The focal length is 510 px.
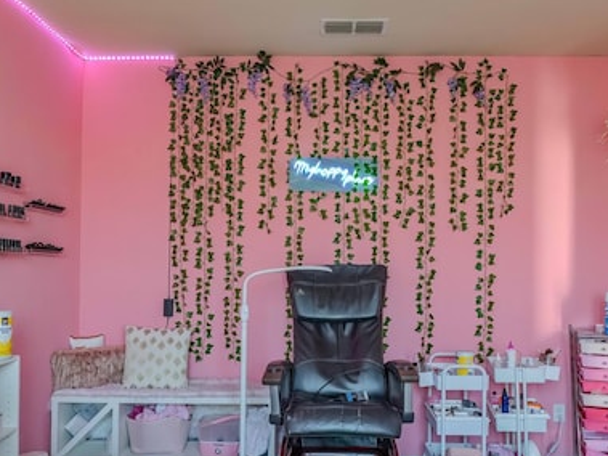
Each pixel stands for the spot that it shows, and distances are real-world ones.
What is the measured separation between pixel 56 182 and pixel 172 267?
0.89 metres

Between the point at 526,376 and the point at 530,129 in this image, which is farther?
the point at 530,129

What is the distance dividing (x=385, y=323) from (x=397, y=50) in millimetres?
1810

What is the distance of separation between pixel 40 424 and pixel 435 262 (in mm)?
2677

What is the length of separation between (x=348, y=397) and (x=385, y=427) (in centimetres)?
33

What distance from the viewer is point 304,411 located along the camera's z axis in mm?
2385

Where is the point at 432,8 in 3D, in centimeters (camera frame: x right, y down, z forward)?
(72, -121, 289)

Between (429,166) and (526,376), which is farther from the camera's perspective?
(429,166)

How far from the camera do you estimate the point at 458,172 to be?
3.44 m

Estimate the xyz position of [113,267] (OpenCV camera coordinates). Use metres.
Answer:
(-1.30, 0.28, 3.53)

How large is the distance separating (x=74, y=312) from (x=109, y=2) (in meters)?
1.94

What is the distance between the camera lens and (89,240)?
3.56 meters

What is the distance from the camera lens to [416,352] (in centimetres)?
337

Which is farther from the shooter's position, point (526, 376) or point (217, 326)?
point (217, 326)

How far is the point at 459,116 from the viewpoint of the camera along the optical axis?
3476 mm

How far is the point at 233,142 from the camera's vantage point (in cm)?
353

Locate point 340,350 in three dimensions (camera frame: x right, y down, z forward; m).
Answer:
(0.22, 0.73, 2.96)

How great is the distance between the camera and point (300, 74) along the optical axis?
11.6ft

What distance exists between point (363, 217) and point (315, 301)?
774mm

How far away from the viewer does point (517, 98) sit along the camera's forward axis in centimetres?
347

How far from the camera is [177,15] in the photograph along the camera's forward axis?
9.90 feet
